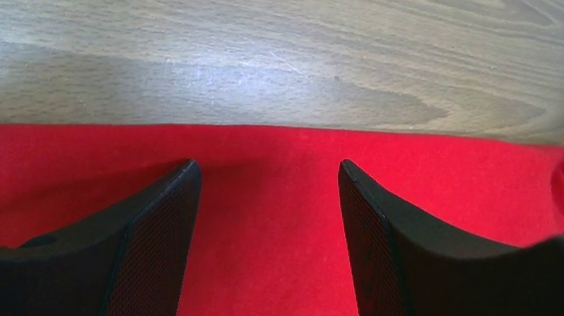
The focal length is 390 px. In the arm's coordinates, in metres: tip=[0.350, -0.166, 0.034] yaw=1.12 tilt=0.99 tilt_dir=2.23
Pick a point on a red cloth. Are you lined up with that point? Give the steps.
Red cloth: at (268, 288)
Spot straight below the gripper: (245, 163)
Offset right in the image ≈ 0.011 m
Offset up in the image ≈ -0.058 m
Image right, in the arm's axes = (cos(yaw), sin(yaw)) = (cos(1.12), sin(1.12)) = (0.436, 0.900)
Image up, in the arm's axes = (-sin(yaw), cos(yaw)) = (-0.900, 0.436)
Move = offset right × image right + offset up × image up = 0.011 × (0.436, 0.900) + (-0.058) × (-0.900, 0.436) = (0.057, -0.015) m
New position = tip + move = (0.350, -0.166) + (0.057, -0.015) = (0.407, -0.181) m
Length of the move = √(0.057² + (-0.015)²) = 0.059 m
Lined up (within 0.02 m)? 0.059 ≥ 0.02, so no
